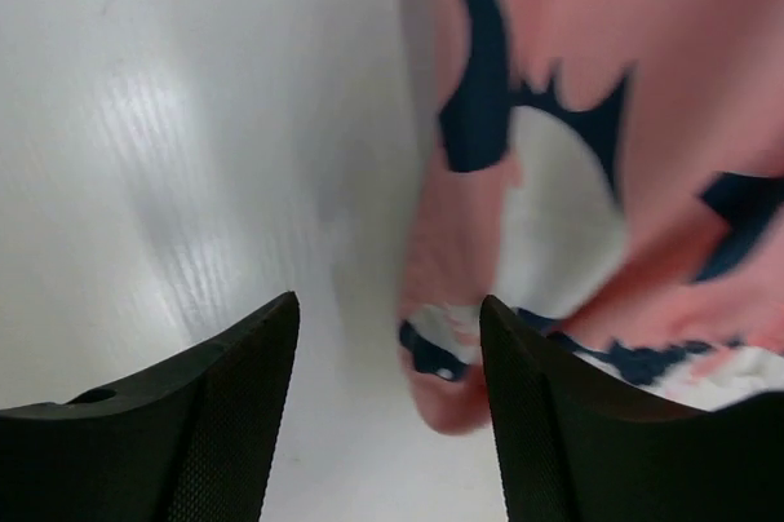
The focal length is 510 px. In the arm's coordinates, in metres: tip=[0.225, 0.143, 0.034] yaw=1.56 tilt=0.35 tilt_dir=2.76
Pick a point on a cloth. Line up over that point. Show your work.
Cloth: at (616, 187)
Going straight down, the gripper lands at: (378, 260)
Error right in the image: about 0.069 m
Error up in the image: about 0.032 m
Image right, in the arm's axes = (cos(yaw), sin(yaw)) = (cos(1.56), sin(1.56)) = (0.011, 1.000)
Image up, in the arm's axes = (-sin(yaw), cos(yaw)) = (-1.000, 0.011)
Move = error right * image right + error up * image up = 0.069 * (0.011, 1.000) + 0.032 * (-1.000, 0.011) = (-0.031, 0.069) m
Goal = tip + move = (0.225, 0.143) + (-0.031, 0.069) = (0.194, 0.212) m
Length of the move = sqrt((-0.031)^2 + 0.069^2) = 0.076 m
Lined up already (within 0.02 m)? 0.076 >= 0.02, so no
